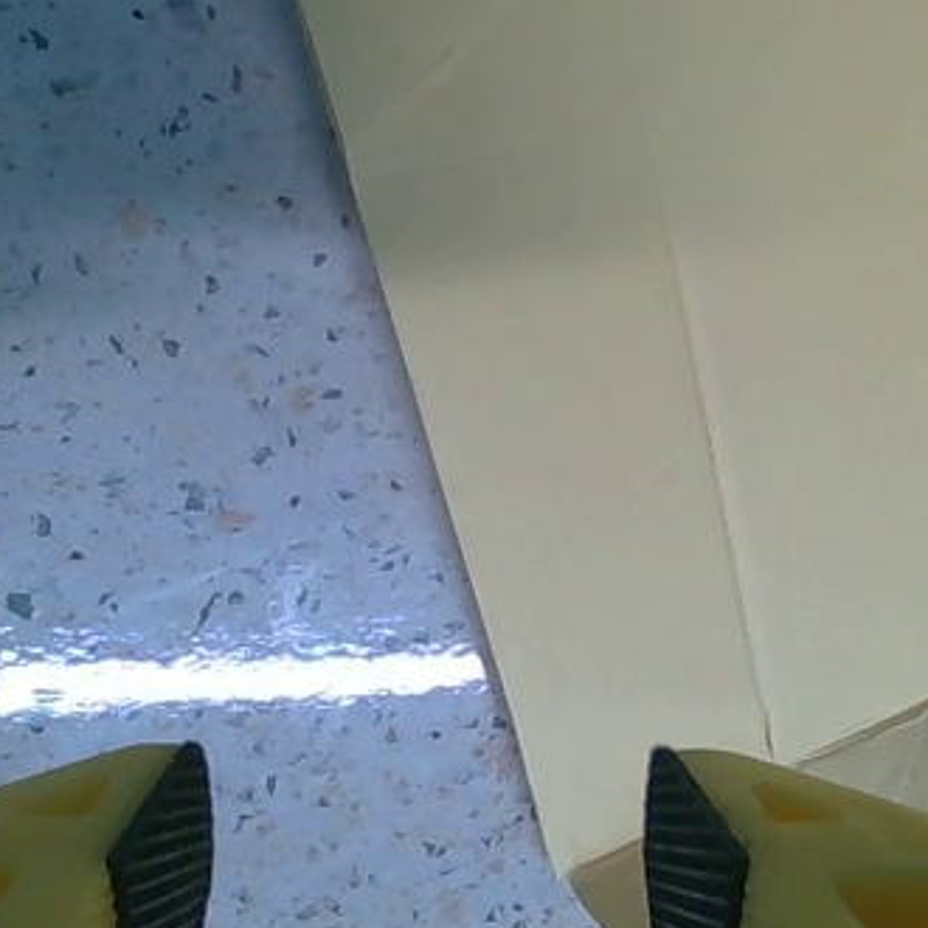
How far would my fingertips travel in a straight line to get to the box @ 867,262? ~109 millimetres
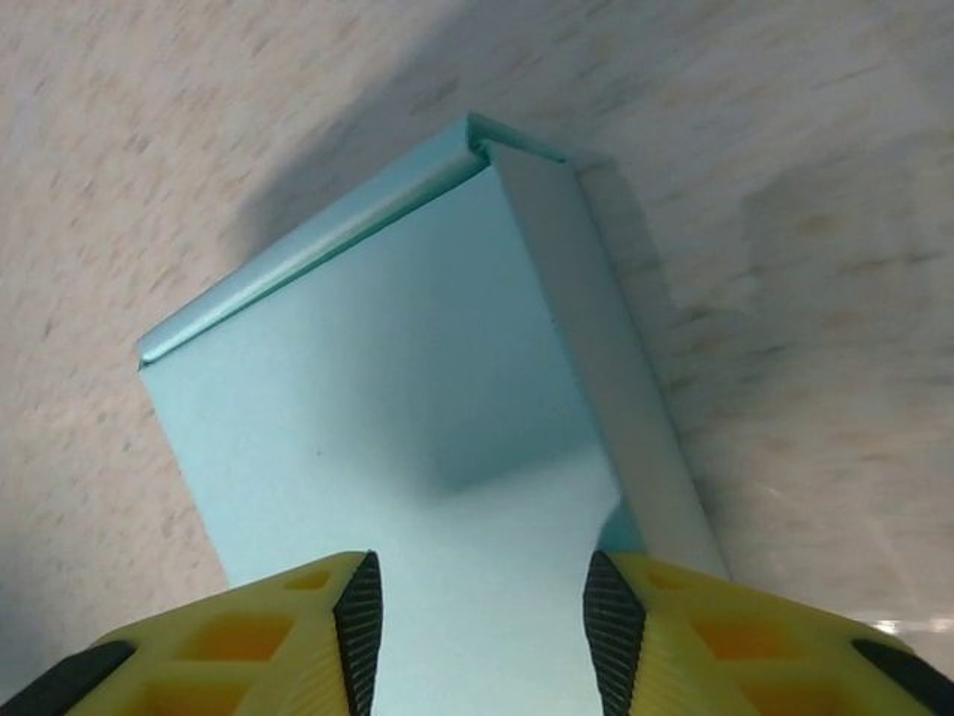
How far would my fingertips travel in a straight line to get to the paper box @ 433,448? ~25 millimetres
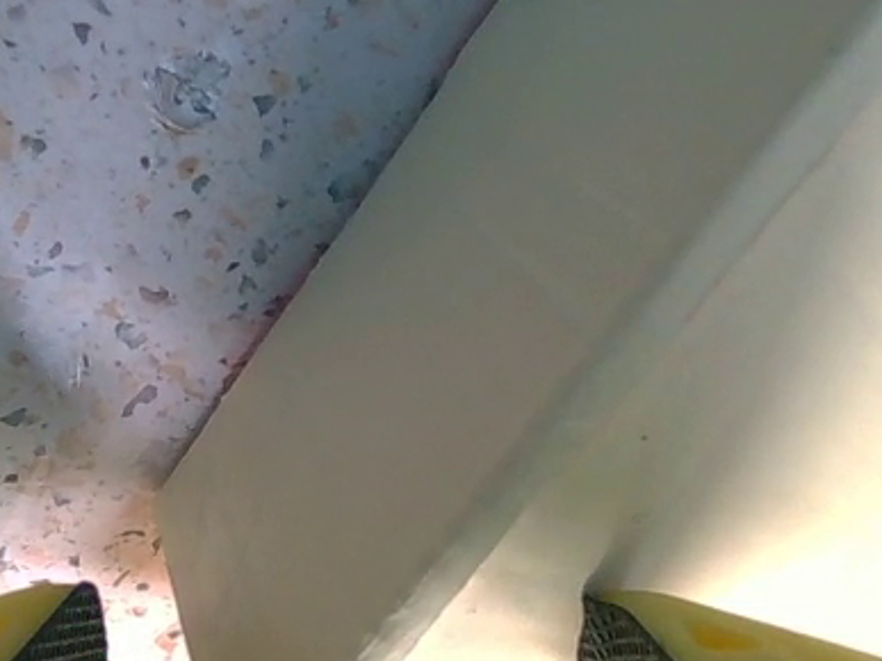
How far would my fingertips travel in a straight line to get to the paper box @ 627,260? ~50 millimetres
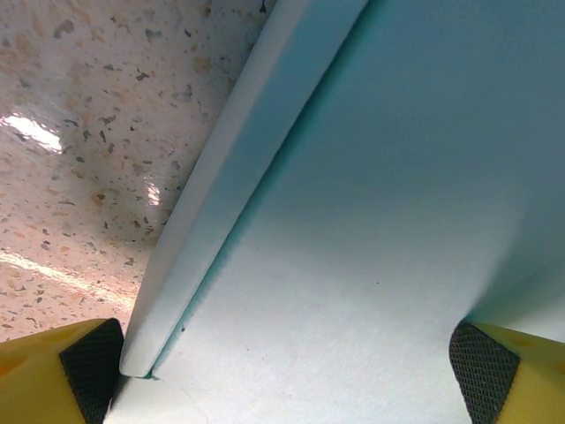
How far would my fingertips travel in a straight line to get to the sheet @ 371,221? ~42 millimetres
